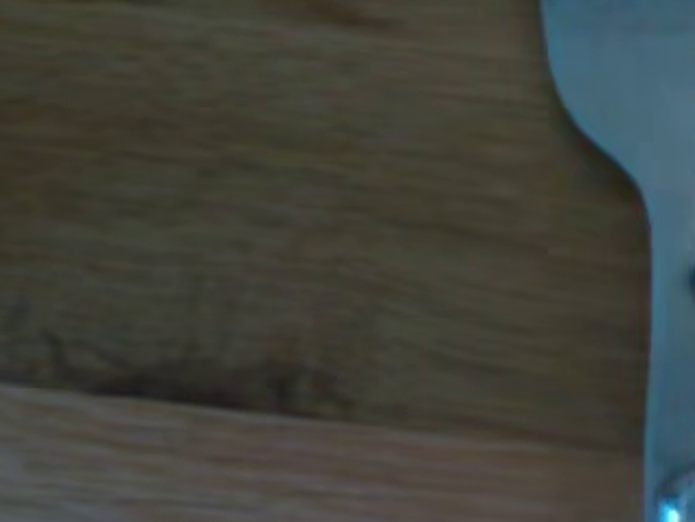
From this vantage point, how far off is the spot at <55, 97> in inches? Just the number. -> 7.6
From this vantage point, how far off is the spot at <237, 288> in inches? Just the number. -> 7.2
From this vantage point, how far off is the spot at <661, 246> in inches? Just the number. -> 6.6
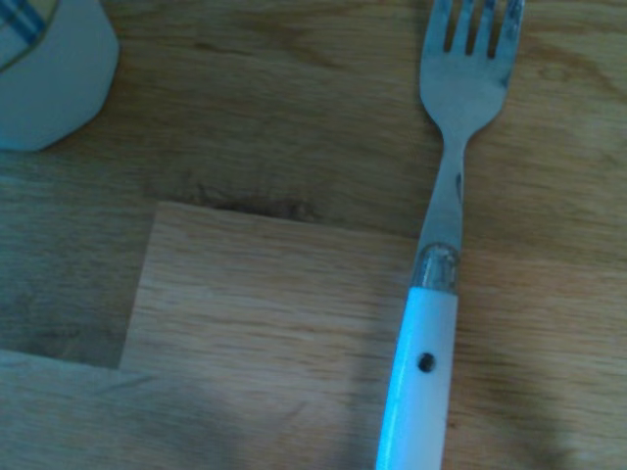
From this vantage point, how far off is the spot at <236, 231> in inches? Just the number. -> 7.8
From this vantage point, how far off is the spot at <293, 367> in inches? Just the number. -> 7.4
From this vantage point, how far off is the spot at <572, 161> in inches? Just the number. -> 7.6
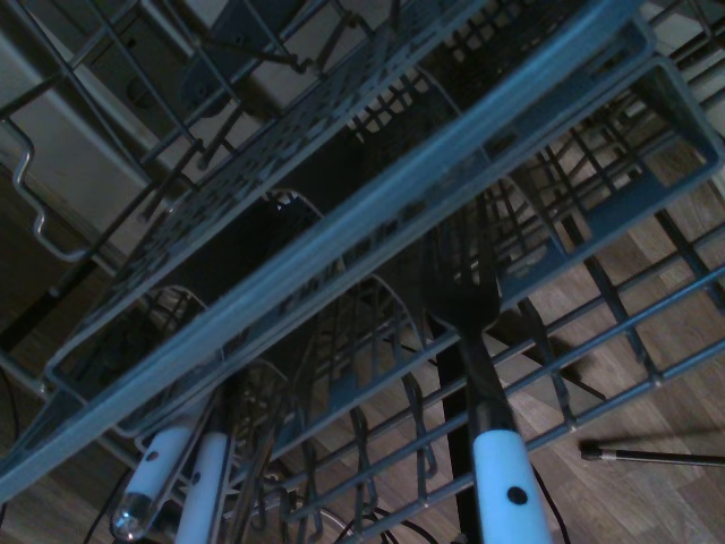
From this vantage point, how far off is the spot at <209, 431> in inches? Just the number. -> 11.5
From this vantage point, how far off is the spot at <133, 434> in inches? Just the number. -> 10.7
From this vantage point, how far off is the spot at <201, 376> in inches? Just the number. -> 10.2
